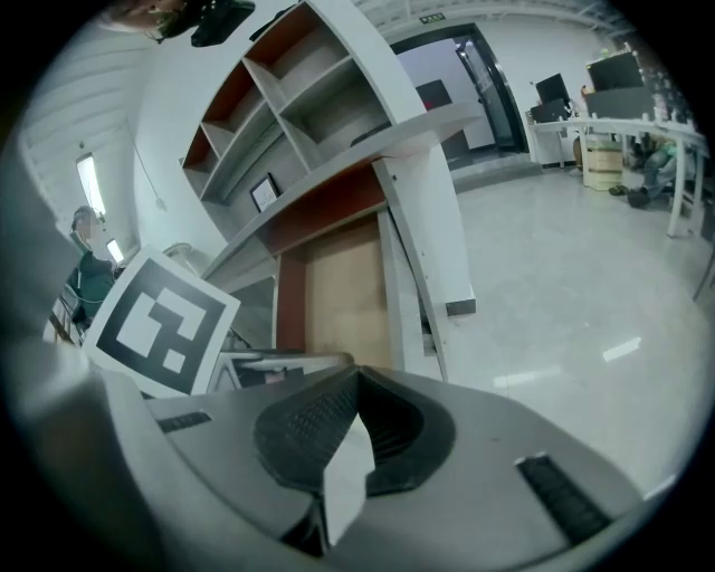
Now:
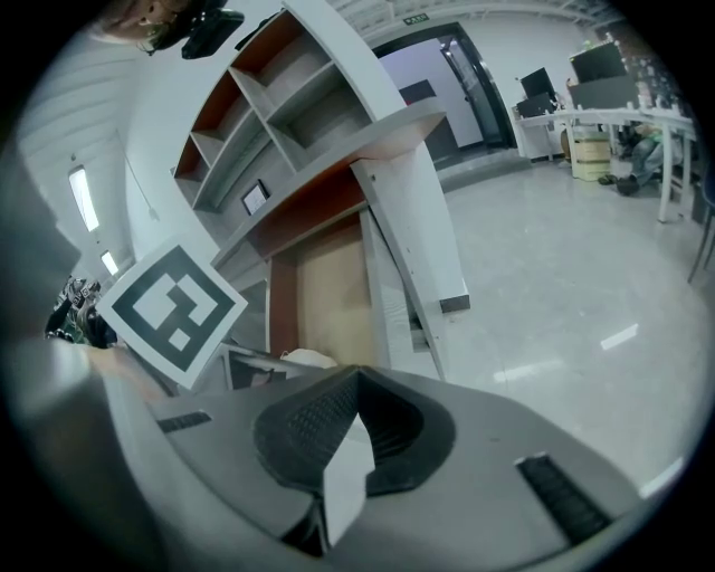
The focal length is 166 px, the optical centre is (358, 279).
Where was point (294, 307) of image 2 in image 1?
[302, 305]
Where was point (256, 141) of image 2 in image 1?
[267, 133]
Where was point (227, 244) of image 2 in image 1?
[234, 239]
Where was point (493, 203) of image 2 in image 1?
[502, 208]
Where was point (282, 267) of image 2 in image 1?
[291, 264]
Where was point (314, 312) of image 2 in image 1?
[323, 311]
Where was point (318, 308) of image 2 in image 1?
[328, 308]
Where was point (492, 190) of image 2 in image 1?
[501, 194]
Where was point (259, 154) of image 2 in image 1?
[270, 147]
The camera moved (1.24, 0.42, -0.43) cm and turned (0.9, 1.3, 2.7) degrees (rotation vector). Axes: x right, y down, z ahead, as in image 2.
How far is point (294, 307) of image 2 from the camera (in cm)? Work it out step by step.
Match in image 1: (302, 305)
Lens distortion: small
Without the rotation = (302, 305) rotated by (-0.9, -1.3, -2.7) degrees = (299, 311)
Disparity in x = 299 − 294 = 5 px, too small to triangulate
Depth ≈ 27.9 cm
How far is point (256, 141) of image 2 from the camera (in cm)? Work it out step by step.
Match in image 1: (267, 133)
Lens distortion: too large to triangulate
Depth ≈ 45.3 cm
